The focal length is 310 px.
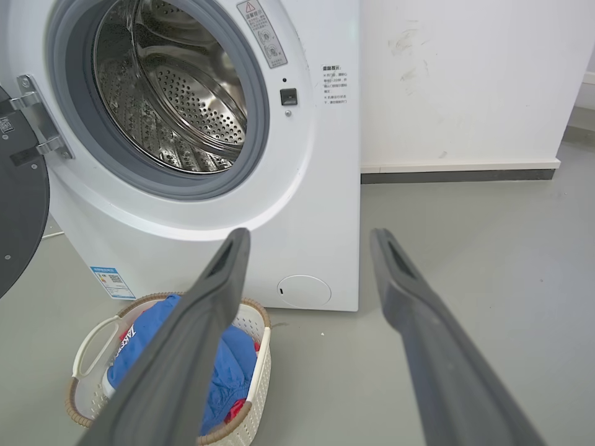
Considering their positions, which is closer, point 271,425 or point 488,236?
point 271,425

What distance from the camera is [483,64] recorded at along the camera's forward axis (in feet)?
2.773

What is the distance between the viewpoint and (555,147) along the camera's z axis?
3.130 feet

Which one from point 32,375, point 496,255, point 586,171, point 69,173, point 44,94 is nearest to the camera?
point 44,94

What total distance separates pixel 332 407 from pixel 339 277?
230mm

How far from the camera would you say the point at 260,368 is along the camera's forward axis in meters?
0.439

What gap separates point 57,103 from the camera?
1.575 ft

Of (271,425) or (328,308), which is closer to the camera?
(271,425)

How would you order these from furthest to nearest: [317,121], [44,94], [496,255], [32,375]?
[496,255], [32,375], [44,94], [317,121]

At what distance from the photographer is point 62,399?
606 mm

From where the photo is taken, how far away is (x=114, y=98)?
2.270 ft

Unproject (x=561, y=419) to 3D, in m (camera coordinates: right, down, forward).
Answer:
(0.438, 0.328, 0.480)

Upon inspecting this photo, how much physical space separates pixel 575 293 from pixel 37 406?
3.831ft

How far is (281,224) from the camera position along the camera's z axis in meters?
0.532

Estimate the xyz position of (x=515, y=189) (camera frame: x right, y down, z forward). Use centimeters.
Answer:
(72.4, -11.0, 98.8)

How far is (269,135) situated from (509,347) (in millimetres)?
610

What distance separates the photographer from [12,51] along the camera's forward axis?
438 mm

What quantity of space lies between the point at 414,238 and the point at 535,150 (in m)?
0.534

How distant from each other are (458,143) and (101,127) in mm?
988

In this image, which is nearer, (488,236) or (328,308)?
(328,308)

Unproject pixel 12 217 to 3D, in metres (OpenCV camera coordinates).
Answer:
(-0.447, -0.008, 0.476)

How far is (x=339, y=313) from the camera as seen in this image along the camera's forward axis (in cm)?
69.9

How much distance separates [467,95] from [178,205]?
2.877 feet
